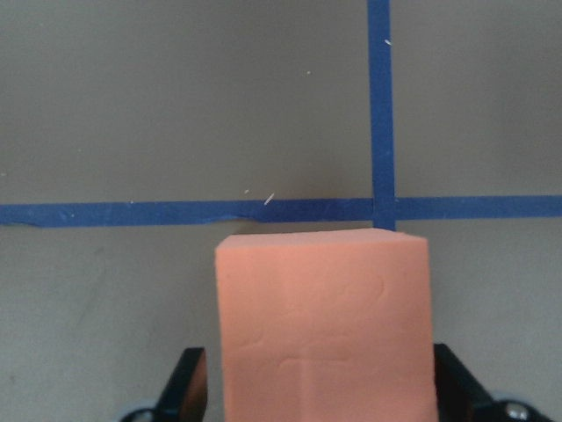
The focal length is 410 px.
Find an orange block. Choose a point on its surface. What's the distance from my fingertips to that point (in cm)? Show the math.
Where the fingertips would meet: at (313, 359), depth ≈ 16.0 cm
Orange block: at (324, 321), depth ≈ 11.5 cm
Ahead = object depth - fingertip depth = 11.5 - 16.0 = -4.5 cm
Right of the fingertips ≈ 0.0 cm
Down from the fingertips ≈ -2.7 cm
Distance = √(ahead² + right² + down²) = √((-4.5)² + 0.0² + (-2.7)²) = 5.2 cm
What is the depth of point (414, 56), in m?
0.178
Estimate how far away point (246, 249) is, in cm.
11.4
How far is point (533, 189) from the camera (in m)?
0.182
